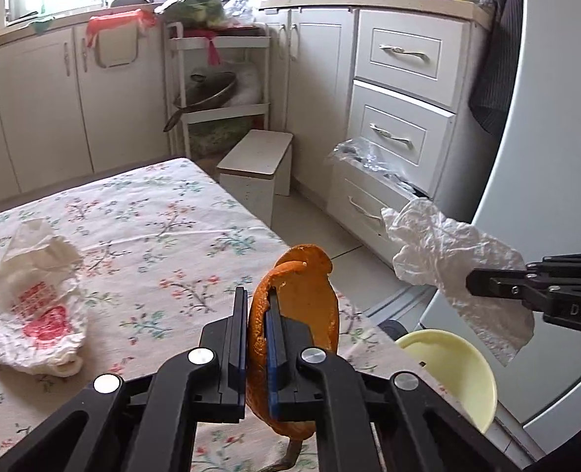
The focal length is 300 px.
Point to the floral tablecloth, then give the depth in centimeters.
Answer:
(154, 215), 33.3 centimeters

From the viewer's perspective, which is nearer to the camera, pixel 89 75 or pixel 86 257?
pixel 86 257

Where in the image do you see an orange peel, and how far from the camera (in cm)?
[302, 294], 13.7 cm

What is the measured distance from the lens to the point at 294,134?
43.52 inches

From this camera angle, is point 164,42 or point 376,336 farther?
point 164,42

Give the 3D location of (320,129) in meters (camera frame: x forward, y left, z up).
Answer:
(0.976, -0.108, 0.357)

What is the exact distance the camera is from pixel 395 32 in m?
0.599

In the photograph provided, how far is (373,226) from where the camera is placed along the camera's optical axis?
0.853 metres

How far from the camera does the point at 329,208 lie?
100.3cm

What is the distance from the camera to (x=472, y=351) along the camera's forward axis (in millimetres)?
413

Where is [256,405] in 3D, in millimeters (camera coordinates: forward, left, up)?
(99, 11, -62)

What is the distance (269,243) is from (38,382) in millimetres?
254

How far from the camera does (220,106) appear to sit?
1043 mm

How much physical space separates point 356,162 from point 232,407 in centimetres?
82.9

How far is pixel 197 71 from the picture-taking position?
3.275 feet

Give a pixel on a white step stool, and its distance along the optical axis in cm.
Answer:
[258,171], 83.2 cm

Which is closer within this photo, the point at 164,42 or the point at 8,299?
the point at 8,299

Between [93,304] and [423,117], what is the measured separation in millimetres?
738

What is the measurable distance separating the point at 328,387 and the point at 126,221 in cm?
32.5

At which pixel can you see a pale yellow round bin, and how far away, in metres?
(455,367), 0.443 metres

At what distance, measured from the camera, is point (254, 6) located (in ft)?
2.932
